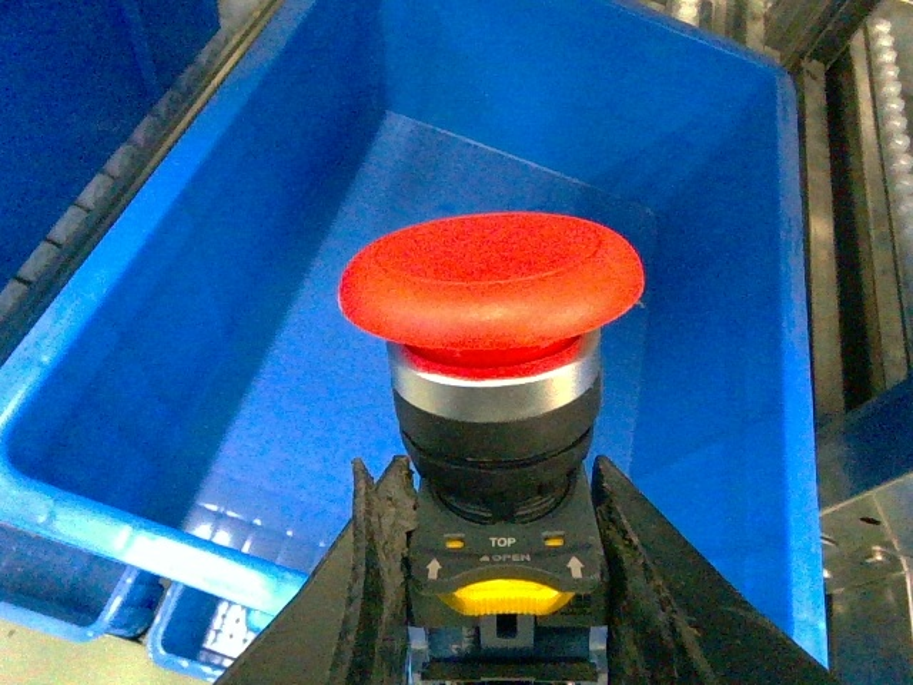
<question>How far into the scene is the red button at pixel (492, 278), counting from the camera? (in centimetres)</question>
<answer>7 centimetres.</answer>
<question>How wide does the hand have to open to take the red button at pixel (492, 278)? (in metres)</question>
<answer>0.04 metres.</answer>
